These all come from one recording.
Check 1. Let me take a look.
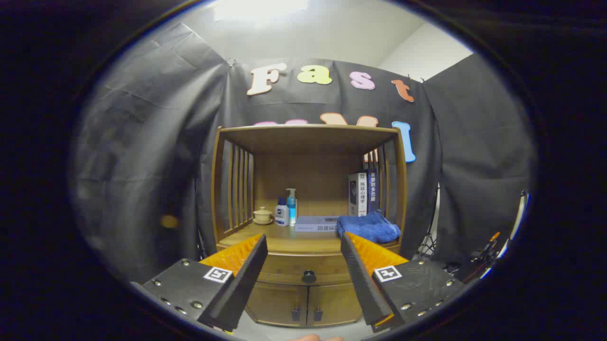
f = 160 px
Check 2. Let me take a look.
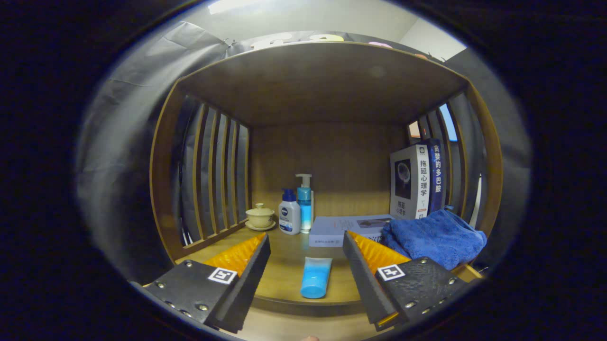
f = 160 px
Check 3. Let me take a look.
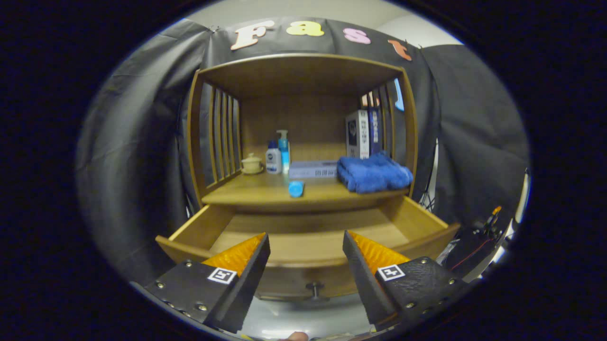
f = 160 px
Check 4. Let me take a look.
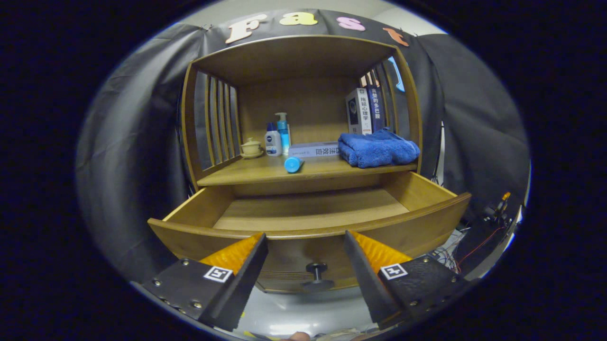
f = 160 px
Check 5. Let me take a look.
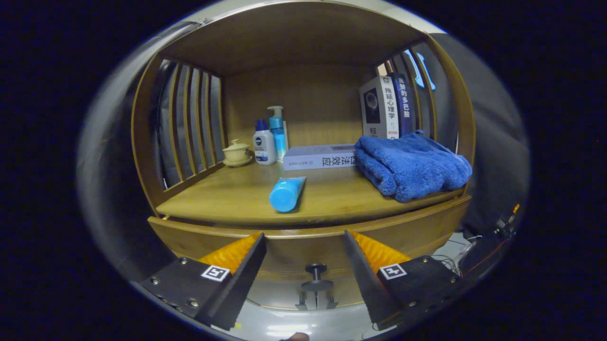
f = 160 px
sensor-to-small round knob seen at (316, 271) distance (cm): 13.8
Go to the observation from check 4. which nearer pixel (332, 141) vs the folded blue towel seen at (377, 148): folded blue towel seen at (377, 148)
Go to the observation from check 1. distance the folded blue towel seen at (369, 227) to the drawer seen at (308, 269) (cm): 21.8
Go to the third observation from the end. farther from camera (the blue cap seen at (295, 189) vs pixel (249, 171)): pixel (249, 171)
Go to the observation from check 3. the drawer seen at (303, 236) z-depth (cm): 35.2
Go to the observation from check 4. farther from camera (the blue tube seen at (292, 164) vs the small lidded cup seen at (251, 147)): small lidded cup
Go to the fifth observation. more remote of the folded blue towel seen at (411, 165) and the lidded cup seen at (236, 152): lidded cup
